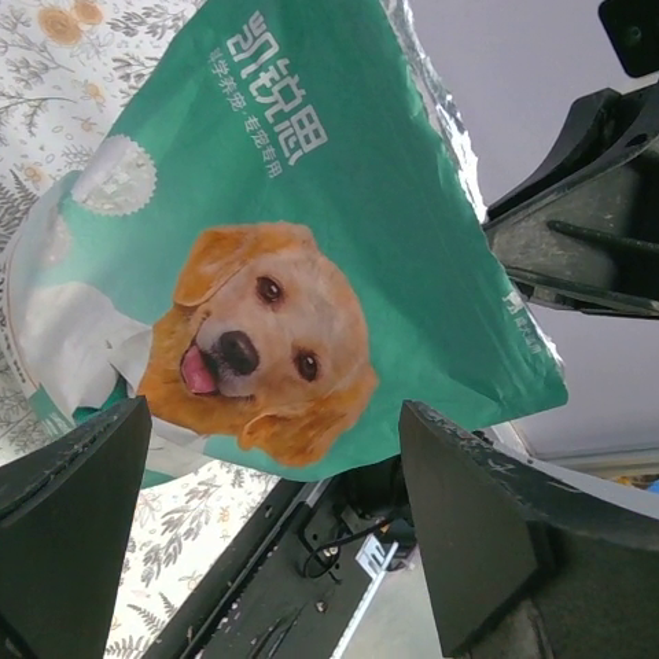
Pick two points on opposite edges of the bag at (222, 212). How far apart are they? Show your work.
Physical size ≈ 20.0 cm
Endpoints: (161, 61), (330, 476)
Size in the image = √((330 − 161)² + (476 − 61)²) = 448 px
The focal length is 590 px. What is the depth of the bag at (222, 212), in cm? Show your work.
Depth = focal length × physical size ÷ size in the image = 590 × 20.0 ÷ 448 = 26.3 cm
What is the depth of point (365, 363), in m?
0.250
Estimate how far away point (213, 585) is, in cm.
50.8
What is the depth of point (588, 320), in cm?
73.7
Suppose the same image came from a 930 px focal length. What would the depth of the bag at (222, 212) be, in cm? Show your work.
Depth = focal length × physical size ÷ size in the image = 930 × 20.0 ÷ 448 = 41.5 cm
